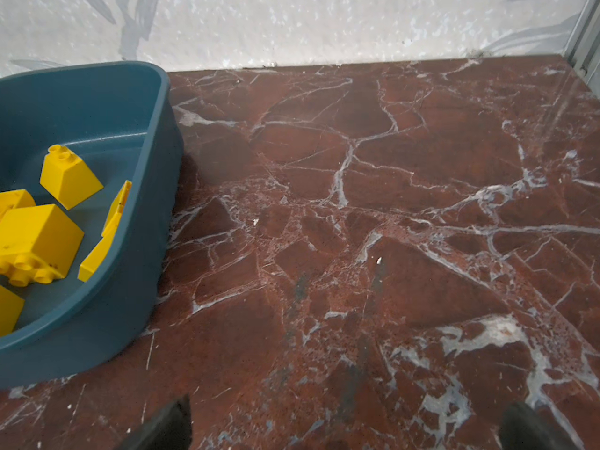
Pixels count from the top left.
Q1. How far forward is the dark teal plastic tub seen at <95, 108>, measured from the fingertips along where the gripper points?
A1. 25.1 cm

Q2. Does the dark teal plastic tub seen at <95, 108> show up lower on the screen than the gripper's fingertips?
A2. no

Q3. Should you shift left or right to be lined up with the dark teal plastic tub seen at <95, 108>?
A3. left

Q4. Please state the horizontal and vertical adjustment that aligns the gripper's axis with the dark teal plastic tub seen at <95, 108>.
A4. 22.3 cm to the left, 5.3 cm up

